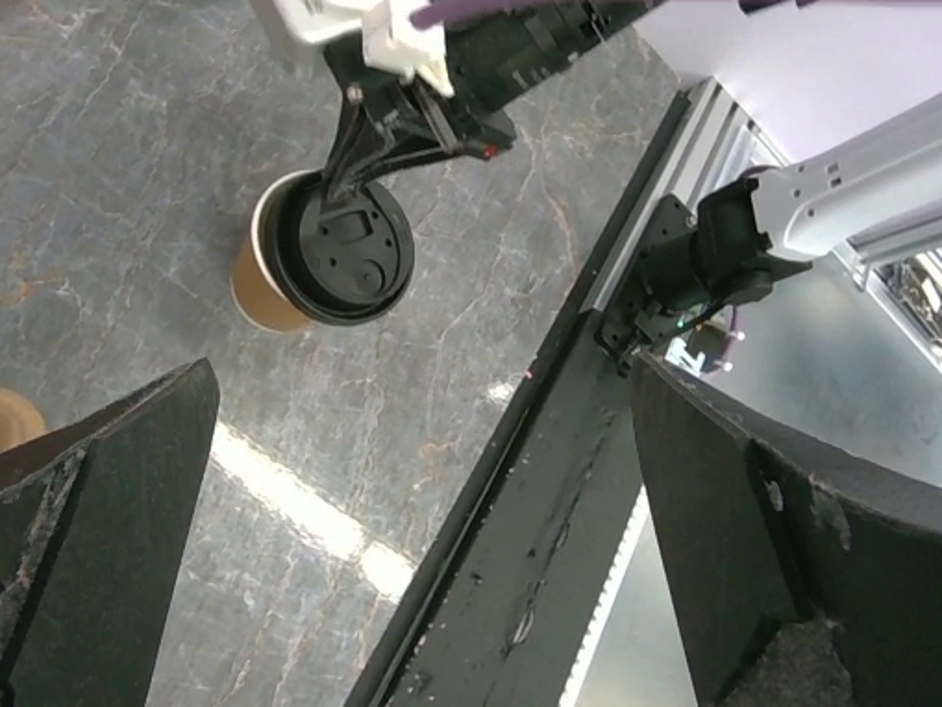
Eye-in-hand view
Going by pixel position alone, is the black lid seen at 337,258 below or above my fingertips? Above.
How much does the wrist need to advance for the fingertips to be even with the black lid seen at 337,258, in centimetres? 17.6 centimetres.
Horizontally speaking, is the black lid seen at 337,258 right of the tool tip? No.
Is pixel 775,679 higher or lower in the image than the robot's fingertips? Lower.
